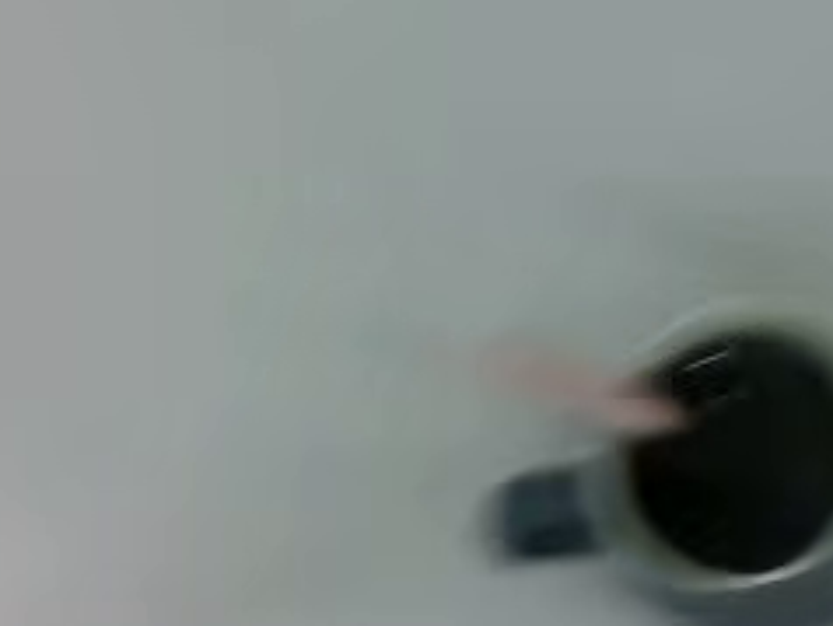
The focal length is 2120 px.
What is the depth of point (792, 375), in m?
0.608
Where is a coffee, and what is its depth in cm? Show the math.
Location: (736, 491)
Edge pixels: (710, 567), (777, 335)
Apparent size = √((777 − 710)² + (567 − 335)²) = 241 px
Real size ≈ 7.0 cm
Distance from the camera = focal length × real size ÷ apparent size = 2120 × 7.0 ÷ 241 = 61.6 cm
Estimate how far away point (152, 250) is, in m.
0.713
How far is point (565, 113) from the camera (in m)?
0.710
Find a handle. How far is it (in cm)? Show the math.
Location: (537, 519)
Edge pixels: (534, 474), (546, 557)
Apparent size = √((546 − 534)² + (557 − 474)²) = 84 px
Real size ≈ 2.6 cm
Distance from the camera = focal length × real size ÷ apparent size = 2120 × 2.6 ÷ 84 = 65.6 cm
